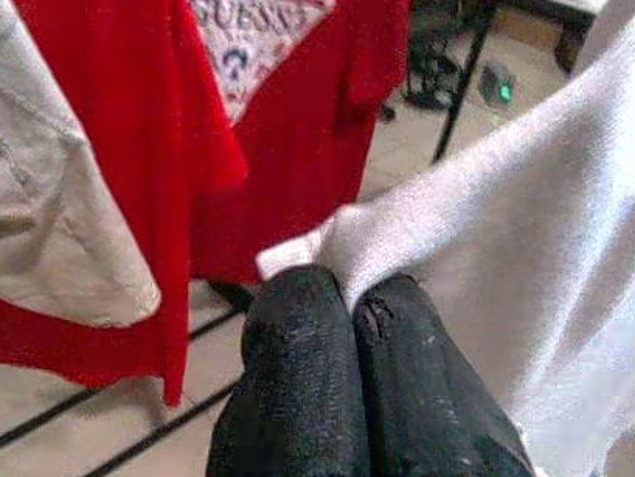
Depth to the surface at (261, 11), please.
82.5 cm
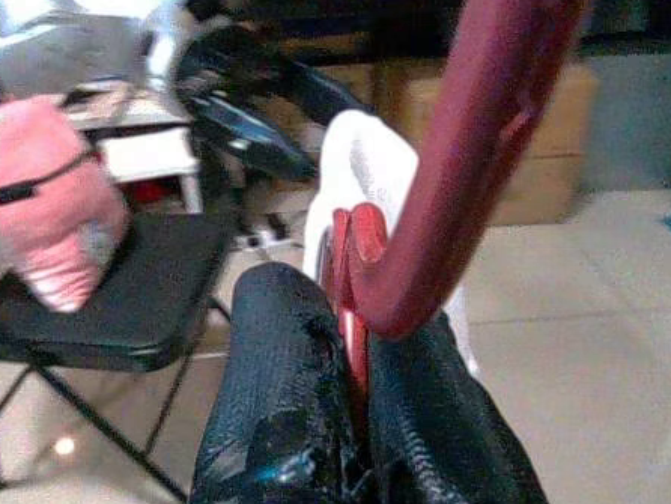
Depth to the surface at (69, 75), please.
35.1 cm
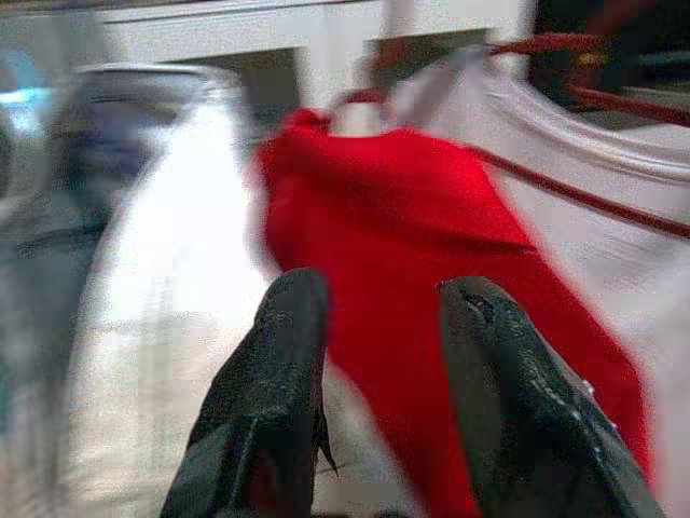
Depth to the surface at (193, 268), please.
20.3 cm
